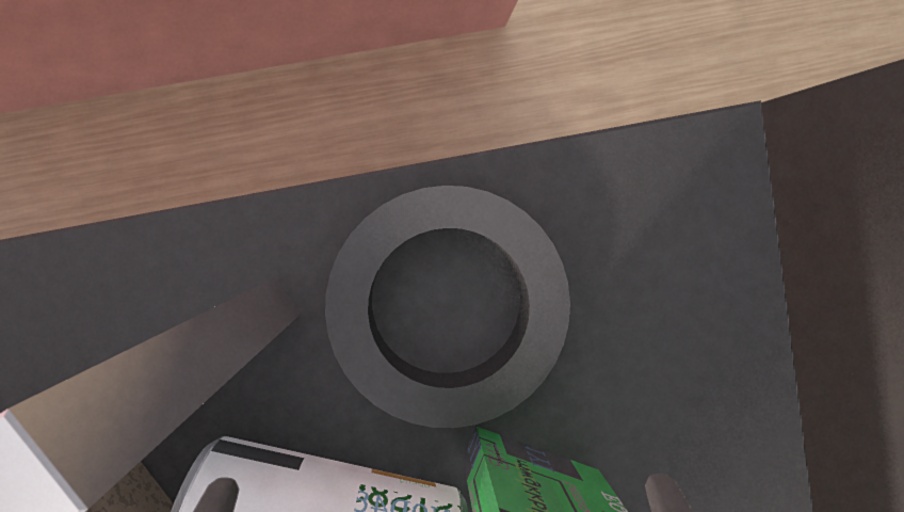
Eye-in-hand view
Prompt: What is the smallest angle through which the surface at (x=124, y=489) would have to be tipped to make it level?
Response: Approx. 90°

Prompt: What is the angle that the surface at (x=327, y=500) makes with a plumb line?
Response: Approx. 32°

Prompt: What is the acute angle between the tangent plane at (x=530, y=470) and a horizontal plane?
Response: Approx. 90°

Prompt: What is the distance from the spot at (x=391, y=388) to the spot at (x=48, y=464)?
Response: Approx. 7 inches

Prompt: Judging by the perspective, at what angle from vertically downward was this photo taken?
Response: Approx. 6°

